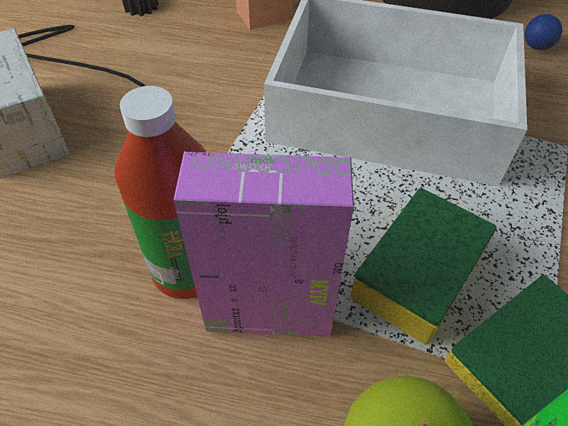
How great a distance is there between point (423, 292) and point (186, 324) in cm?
18.4

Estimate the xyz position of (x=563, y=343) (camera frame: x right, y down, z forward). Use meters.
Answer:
(0.201, 0.094, 0.378)

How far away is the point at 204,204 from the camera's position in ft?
0.93

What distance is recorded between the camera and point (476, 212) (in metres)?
0.48

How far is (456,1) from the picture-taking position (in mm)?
648

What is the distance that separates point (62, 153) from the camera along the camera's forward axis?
0.52m

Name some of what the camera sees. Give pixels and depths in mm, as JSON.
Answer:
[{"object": "ball", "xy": [543, 32], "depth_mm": 612}, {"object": "box", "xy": [265, 238], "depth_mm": 306}]

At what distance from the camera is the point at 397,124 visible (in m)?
0.48

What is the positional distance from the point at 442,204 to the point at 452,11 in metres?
0.34

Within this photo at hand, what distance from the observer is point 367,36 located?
0.59 m

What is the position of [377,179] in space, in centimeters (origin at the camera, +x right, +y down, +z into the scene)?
(9.0, -3.3, 50.7)

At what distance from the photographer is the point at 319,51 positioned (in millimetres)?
623

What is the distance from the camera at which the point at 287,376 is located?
39.0cm

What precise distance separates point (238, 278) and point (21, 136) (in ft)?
0.92

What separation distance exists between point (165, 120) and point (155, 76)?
329 millimetres

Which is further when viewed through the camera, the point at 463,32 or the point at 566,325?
the point at 463,32

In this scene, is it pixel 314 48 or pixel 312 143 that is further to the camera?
pixel 314 48

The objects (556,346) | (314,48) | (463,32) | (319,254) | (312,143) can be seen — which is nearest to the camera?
(319,254)
